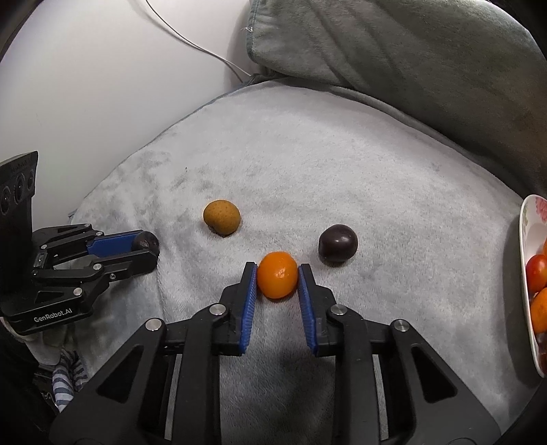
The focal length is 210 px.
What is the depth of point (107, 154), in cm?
25.1
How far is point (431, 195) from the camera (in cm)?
14.1
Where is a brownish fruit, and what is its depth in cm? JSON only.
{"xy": [221, 215], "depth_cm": 14.4}
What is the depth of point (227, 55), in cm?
29.7
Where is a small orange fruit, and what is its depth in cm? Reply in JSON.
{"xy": [278, 269], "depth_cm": 11.2}
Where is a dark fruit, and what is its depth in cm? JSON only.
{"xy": [338, 243], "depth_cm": 11.6}
